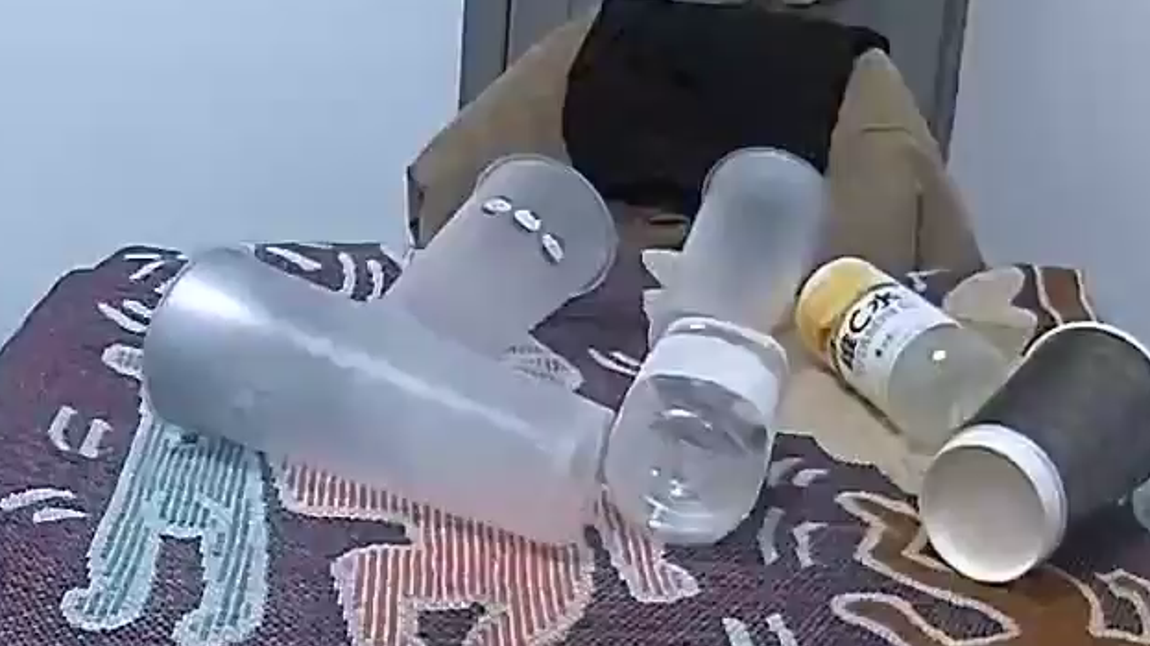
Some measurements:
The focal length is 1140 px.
**Question:** If a cloth were dragged sideways across the view toward the left, which would be the final one it met, the plastic bottle located at 862,322 or the dark patterned paper cup located at 1077,430?
**Answer:** The plastic bottle.

**Question:** If y grows downward from the top of the photo, does the plastic bottle located at 862,322 have a smaller y than the dark patterned paper cup located at 1077,430?
**Answer:** Yes.

**Question:** To put a marker next to the frosted cup located at 257,357 on the side farthest from the plastic bottle located at 862,322, should it go on the right or left of the frosted cup located at 257,357 in the photo?
**Answer:** Left.

**Question:** Does the dark patterned paper cup located at 1077,430 come before or after the image centre in a right-to-left scan?
**Answer:** Before.

